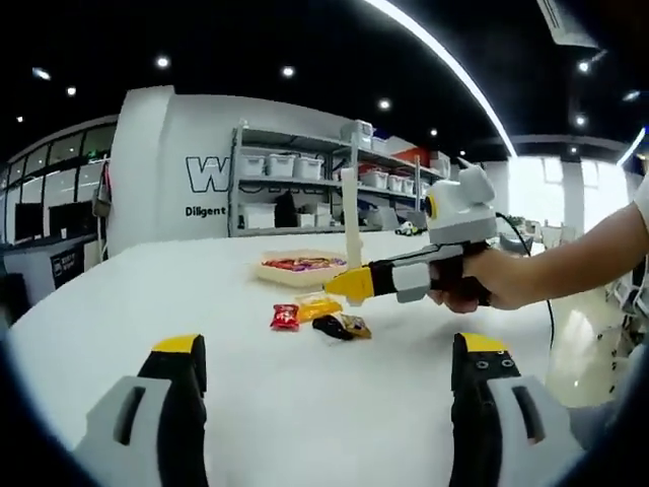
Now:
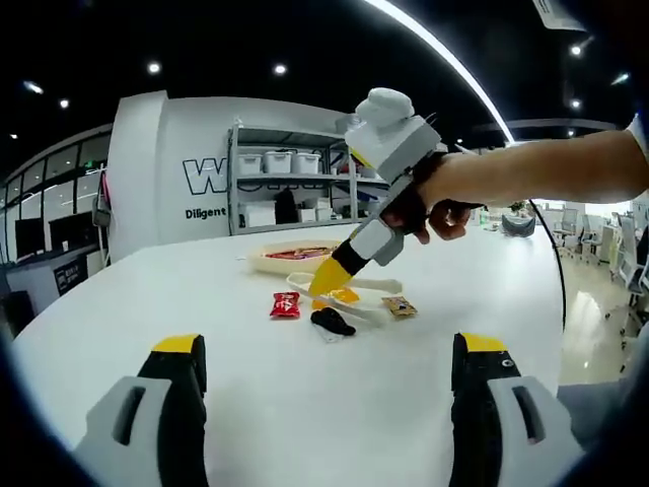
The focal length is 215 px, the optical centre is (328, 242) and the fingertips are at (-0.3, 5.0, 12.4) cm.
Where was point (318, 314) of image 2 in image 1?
[319, 320]
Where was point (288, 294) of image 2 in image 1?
[288, 306]
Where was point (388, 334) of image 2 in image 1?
[388, 342]
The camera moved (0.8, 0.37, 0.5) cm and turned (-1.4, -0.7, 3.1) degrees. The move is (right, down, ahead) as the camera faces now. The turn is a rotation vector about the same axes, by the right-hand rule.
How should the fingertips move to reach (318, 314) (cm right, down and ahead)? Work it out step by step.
Same point in image 1: (319, 320)
Lens distortion: small
Without the rotation = (319, 320) rotated by (1.4, 0.7, -3.1) degrees = (326, 314)
Shift in x = 326 - 318 = 8 px, too small to triangulate
Depth ≈ 19.6 cm
Right of the camera ≈ -0.9 cm
Down from the camera ≈ 6.8 cm
Offset = (right, down, depth) - fingertips = (-0.9, 6.8, 19.6) - (-0.3, 5.0, 12.4) = (-0.6, 1.8, 7.2) cm
Between the fingers? no
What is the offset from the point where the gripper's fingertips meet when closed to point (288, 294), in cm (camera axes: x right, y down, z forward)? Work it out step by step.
Same point in image 1: (288, 306)
Lens distortion: small
Without the rotation = (288, 306) rotated by (1.4, 0.7, -3.1) degrees = (294, 302)
Shift in y = 302 - 294 = 8 px, too small to triangulate
Depth ≈ 24.2 cm
Right of the camera ≈ -4.7 cm
Down from the camera ≈ 6.1 cm
Offset = (right, down, depth) - fingertips = (-4.7, 6.1, 24.2) - (-0.3, 5.0, 12.4) = (-4.4, 1.1, 11.8) cm
Between the fingers? no
